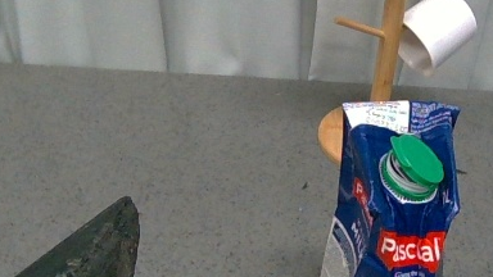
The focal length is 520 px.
[request] What's the z-distance of the milk at 392,250 from the camera? No need to be exact.
[reply] 25 cm
[request] Does the end effector need a leftward or rightward shift to align with the milk at 392,250?
[reply] right
[request] Please tell me how far I should go up or down in the tool frame to center on the milk at 392,250. No need to be exact.
[reply] 11 cm down
